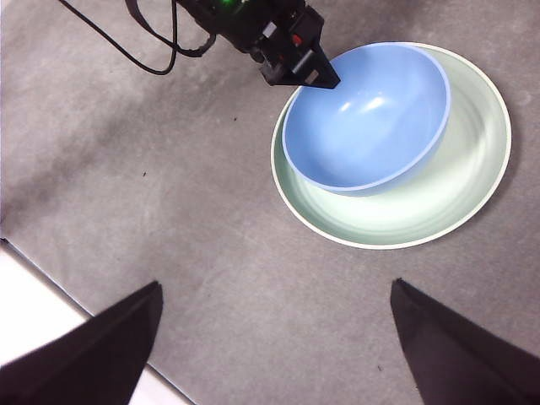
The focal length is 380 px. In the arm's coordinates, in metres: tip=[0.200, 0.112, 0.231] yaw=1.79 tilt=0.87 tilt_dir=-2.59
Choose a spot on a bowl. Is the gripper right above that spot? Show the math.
Bowl: at (367, 118)
Where the gripper would land: (370, 346)
Offset right in the picture ≈ 0.019 m
Offset up in the picture ≈ 0.202 m
Picture right, in the arm's axes = (cos(yaw), sin(yaw)) = (cos(1.79), sin(1.79)) = (-0.217, 0.976)
Picture up, in the arm's axes = (-sin(yaw), cos(yaw)) = (-0.976, -0.217)
Move = offset right × picture right + offset up × picture up = 0.019 × (-0.217, 0.976) + 0.202 × (-0.976, -0.217) = (-0.201, -0.025) m
Goal = tip + move = (0.200, 0.112) + (-0.201, -0.025) = (-0.001, 0.087) m
Distance to move = √((-0.201)² + (-0.025)²) = 0.203 m
Lined up (within 0.02 m)? 0.203 ≥ 0.02, so no
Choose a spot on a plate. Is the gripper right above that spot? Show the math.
Plate: at (472, 169)
Where the gripper would land: (370, 346)
Offset right in the picture ≈ 0.098 m
Offset up in the picture ≈ 0.135 m
Picture right, in the arm's axes = (cos(yaw), sin(yaw)) = (cos(1.79), sin(1.79)) = (-0.217, 0.976)
Picture up, in the arm's axes = (-sin(yaw), cos(yaw)) = (-0.976, -0.217)
Move = offset right × picture right + offset up × picture up = 0.098 × (-0.217, 0.976) + 0.135 × (-0.976, -0.217) = (-0.153, 0.066) m
Goal = tip + move = (0.200, 0.112) + (-0.153, 0.066) = (0.047, 0.178) m
Distance to move = √((-0.153)² + 0.066²) = 0.167 m
Lined up (within 0.02 m)? 0.167 ≥ 0.02, so no
